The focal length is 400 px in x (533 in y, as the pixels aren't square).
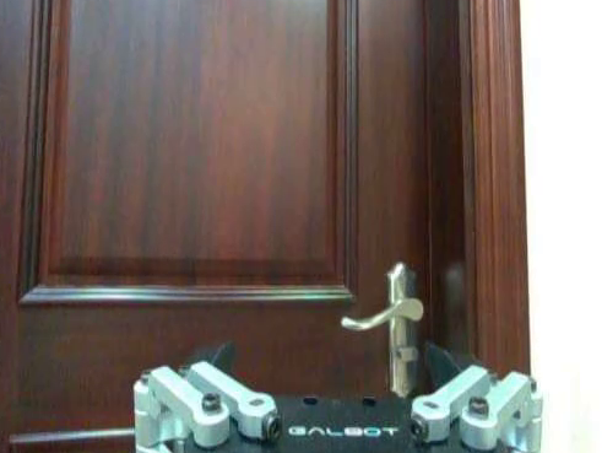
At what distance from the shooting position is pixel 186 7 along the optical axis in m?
0.54

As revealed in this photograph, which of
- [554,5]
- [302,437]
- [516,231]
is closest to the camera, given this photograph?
[302,437]

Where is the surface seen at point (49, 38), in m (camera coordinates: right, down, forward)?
(-0.320, -0.180, 0.511)

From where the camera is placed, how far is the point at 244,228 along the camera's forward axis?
53.8 centimetres

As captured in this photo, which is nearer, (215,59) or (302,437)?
(302,437)

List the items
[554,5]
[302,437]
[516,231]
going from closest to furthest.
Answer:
[302,437] → [516,231] → [554,5]

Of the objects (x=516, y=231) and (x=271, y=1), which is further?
(x=271, y=1)

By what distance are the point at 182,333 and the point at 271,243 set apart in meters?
0.14

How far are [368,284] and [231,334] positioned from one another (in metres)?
0.20

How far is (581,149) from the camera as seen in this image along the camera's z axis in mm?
521

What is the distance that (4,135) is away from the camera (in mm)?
496

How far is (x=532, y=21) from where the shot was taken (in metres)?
0.52

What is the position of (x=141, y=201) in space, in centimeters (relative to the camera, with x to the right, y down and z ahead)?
(-20.5, -2.4, 51.9)

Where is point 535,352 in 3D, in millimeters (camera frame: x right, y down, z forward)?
(298, 119, 491)

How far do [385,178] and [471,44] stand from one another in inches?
6.77

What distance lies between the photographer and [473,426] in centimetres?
11.5

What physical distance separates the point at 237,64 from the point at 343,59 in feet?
0.50

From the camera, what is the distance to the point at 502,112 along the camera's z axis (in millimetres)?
488

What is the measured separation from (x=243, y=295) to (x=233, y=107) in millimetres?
192

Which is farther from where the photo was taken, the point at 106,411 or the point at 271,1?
the point at 271,1

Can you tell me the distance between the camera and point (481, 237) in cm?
48.1

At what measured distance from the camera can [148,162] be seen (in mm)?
523

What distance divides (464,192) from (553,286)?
0.484 ft
